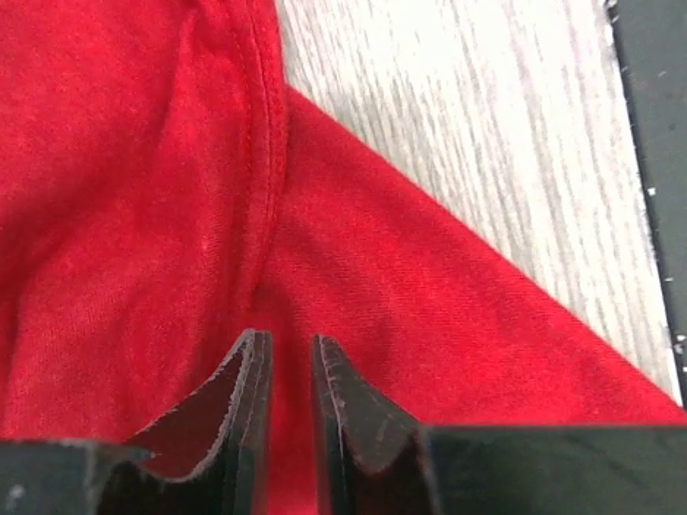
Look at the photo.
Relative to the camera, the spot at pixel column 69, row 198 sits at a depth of 14.8 cm.
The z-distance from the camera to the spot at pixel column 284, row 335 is 17.2 cm.
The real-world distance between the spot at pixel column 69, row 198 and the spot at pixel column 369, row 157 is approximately 8.3 cm.
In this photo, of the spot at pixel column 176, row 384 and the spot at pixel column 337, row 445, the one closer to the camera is the spot at pixel column 337, row 445.
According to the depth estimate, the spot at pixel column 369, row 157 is 16.5 cm from the camera.
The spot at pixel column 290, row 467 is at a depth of 17.9 cm.
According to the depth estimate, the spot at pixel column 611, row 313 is 17.5 cm from the camera.
